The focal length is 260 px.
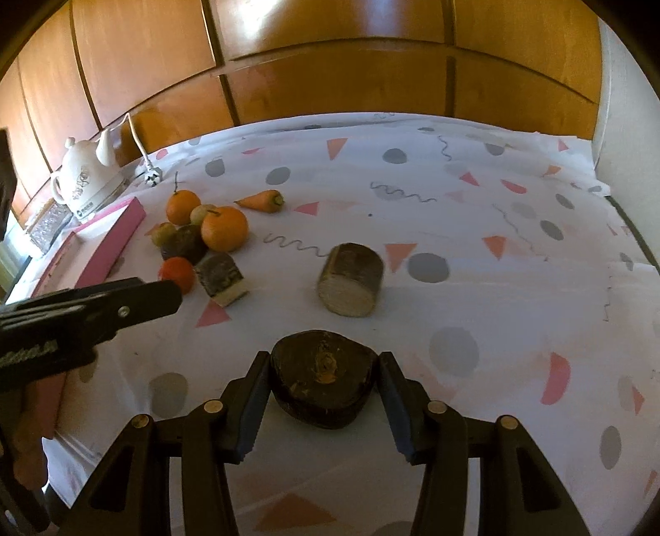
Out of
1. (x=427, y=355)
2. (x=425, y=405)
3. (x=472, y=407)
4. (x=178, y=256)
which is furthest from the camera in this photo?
(x=178, y=256)

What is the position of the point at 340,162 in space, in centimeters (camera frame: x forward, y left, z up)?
(28.4, -1.3, 12.4)

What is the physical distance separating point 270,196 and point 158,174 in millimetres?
283

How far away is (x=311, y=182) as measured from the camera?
0.26m

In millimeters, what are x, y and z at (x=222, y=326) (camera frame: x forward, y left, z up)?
(150, 68, -36)

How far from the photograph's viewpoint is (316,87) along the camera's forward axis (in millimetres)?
355

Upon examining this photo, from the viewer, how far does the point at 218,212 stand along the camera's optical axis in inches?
7.41

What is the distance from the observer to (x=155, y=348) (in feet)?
0.45

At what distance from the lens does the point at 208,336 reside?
0.475 ft

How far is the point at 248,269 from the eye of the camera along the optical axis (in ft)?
0.60

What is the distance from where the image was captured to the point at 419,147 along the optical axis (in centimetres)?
27.2

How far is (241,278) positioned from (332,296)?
0.185 ft

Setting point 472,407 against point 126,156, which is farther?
point 126,156

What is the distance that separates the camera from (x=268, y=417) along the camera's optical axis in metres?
0.11

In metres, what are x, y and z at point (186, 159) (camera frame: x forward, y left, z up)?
(0.403, 0.271, 0.213)

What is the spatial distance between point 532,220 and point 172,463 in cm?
34.2

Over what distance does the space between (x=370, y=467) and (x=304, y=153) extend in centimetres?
30.5

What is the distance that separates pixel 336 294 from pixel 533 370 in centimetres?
12.7

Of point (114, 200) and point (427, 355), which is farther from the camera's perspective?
point (114, 200)

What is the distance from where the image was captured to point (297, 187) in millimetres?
260

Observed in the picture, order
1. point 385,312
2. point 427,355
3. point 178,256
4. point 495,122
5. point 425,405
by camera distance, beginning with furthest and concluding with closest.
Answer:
point 495,122
point 178,256
point 385,312
point 427,355
point 425,405

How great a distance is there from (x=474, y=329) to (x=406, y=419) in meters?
0.09

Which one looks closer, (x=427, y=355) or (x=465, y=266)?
(x=427, y=355)
